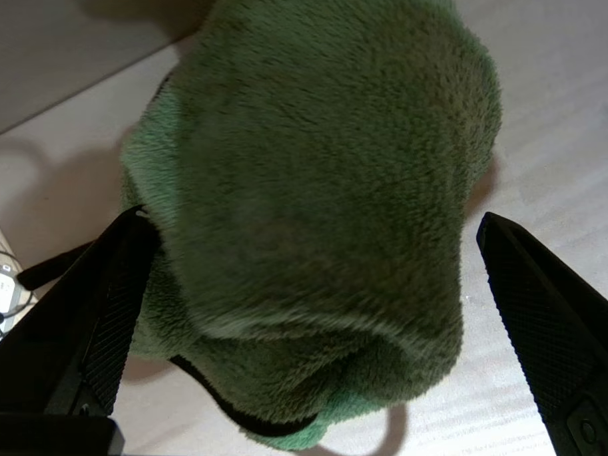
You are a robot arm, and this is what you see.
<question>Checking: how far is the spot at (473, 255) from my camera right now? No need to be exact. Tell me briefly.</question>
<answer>In camera coordinates, the spot at (473, 255) has a depth of 17 centimeters.</answer>
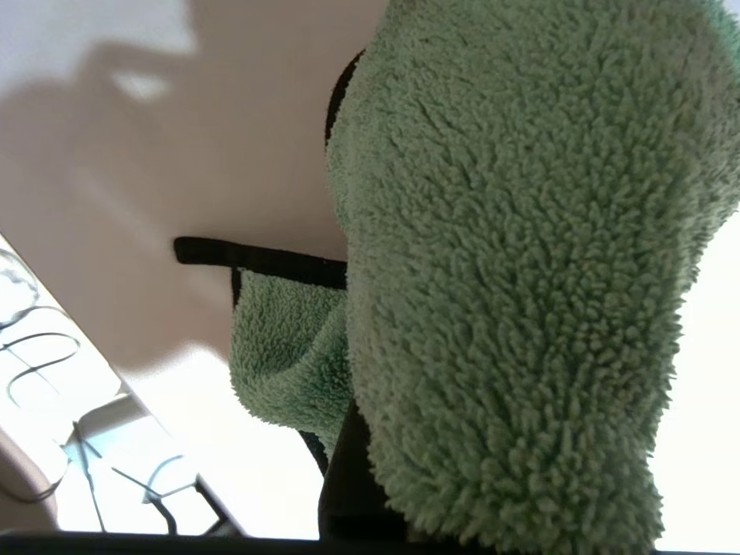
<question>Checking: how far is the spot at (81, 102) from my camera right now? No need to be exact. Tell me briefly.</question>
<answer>In camera coordinates, the spot at (81, 102) has a depth of 16 centimeters.</answer>
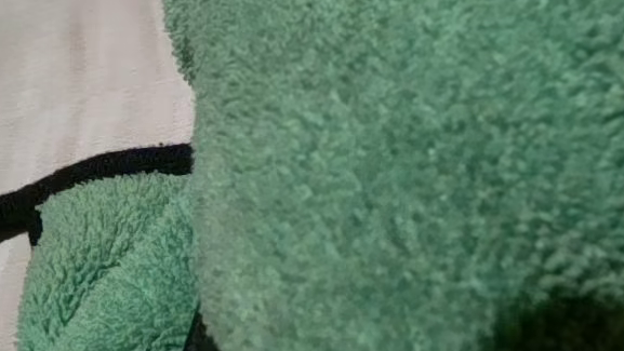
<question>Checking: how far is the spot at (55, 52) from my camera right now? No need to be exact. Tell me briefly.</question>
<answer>In camera coordinates, the spot at (55, 52) has a depth of 17 centimeters.</answer>
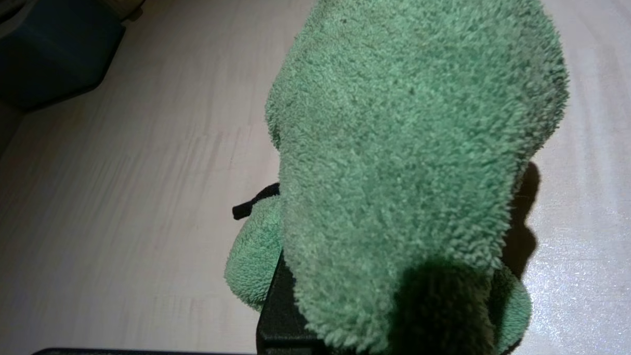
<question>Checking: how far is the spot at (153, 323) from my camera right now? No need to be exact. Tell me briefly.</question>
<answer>In camera coordinates, the spot at (153, 323) has a depth of 22 centimeters.</answer>
